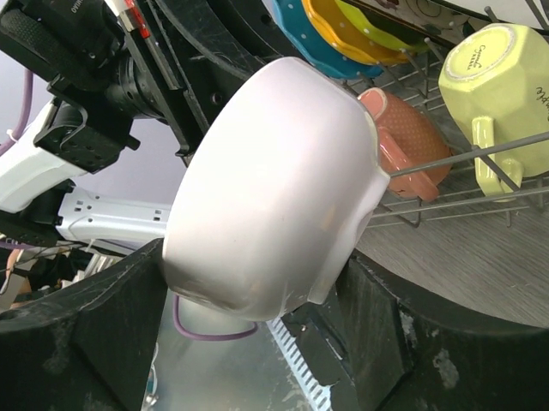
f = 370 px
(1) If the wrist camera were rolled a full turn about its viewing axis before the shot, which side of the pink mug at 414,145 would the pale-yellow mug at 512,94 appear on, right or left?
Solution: right
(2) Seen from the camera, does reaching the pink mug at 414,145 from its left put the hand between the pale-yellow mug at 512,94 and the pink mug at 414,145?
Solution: no
